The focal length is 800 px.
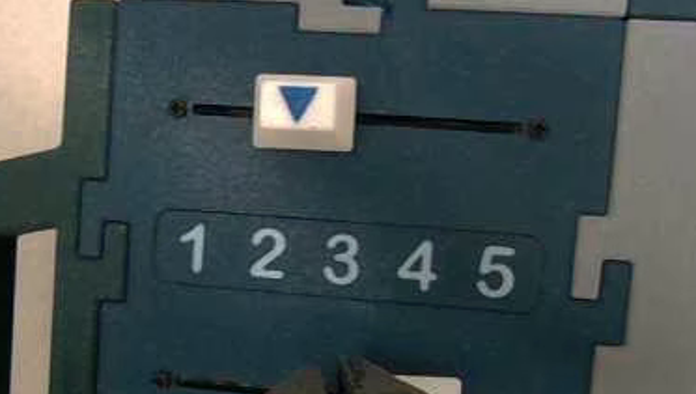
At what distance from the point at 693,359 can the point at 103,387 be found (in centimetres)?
11.8

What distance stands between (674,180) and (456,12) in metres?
0.05

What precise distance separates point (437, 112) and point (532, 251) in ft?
0.11

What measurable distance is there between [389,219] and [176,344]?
51mm

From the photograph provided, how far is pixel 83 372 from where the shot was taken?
0.16m

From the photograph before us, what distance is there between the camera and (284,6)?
160 millimetres

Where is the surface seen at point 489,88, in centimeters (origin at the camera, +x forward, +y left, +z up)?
(15.8, -2.7, 2.1)

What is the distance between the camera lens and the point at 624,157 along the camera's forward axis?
15.7 cm

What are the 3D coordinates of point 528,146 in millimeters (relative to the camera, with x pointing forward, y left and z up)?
(158, -35, 10)

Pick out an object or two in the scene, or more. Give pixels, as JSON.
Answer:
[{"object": "bottom slider", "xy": [448, 389]}]

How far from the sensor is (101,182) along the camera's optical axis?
0.16 m

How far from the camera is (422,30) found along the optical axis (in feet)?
0.52

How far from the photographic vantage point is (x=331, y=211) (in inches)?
6.27

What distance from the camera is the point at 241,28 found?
0.16 metres

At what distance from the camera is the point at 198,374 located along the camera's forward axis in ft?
0.53
